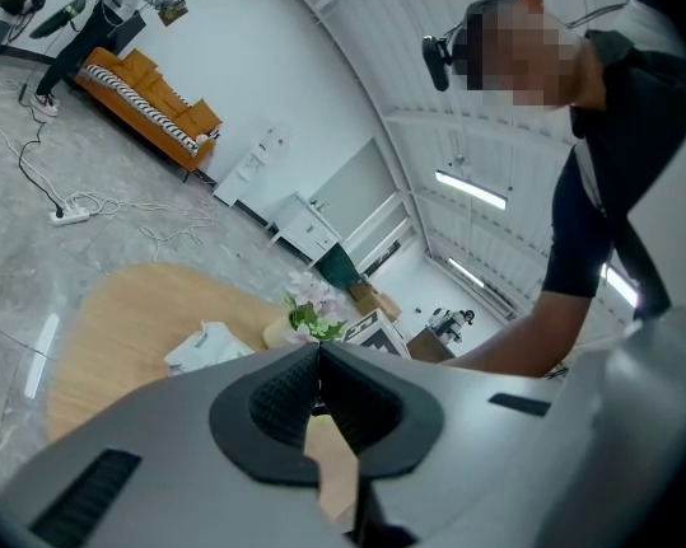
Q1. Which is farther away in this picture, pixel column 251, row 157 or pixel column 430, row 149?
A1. Pixel column 430, row 149, I'd say.

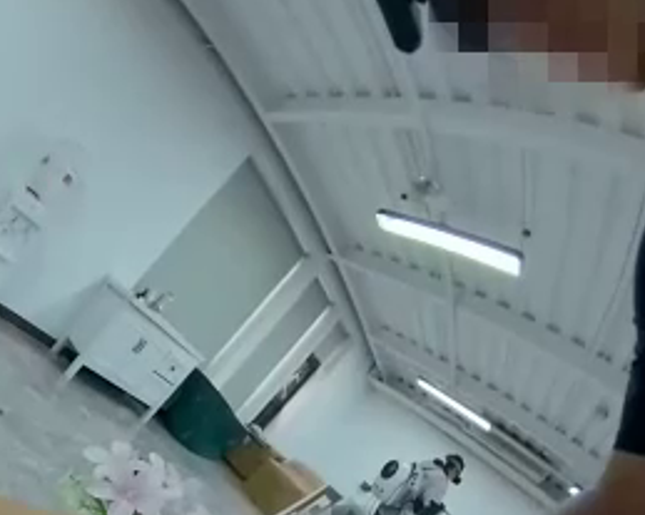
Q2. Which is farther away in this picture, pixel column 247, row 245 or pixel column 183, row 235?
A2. Pixel column 247, row 245, I'd say.

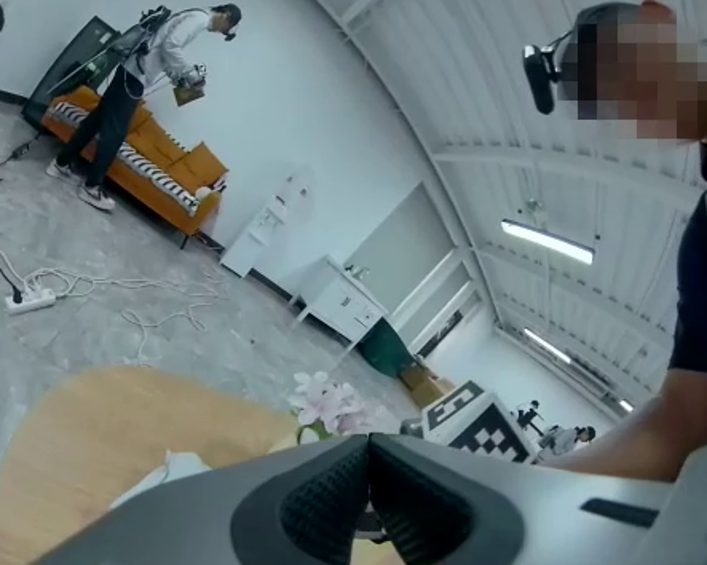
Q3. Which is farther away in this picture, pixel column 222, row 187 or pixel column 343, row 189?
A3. Pixel column 343, row 189, I'd say.

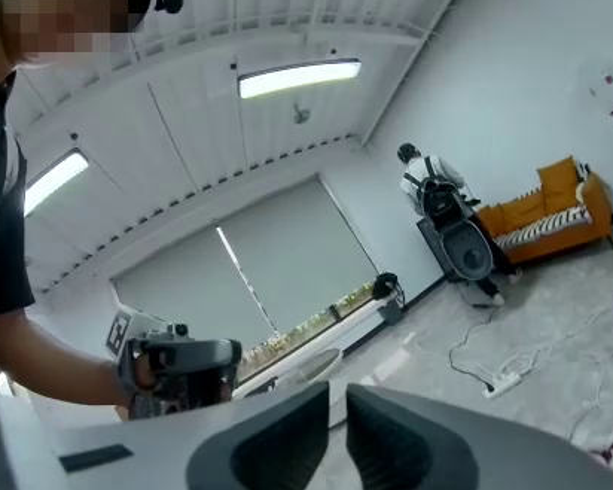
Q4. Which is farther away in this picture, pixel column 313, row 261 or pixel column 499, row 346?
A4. Pixel column 313, row 261, I'd say.

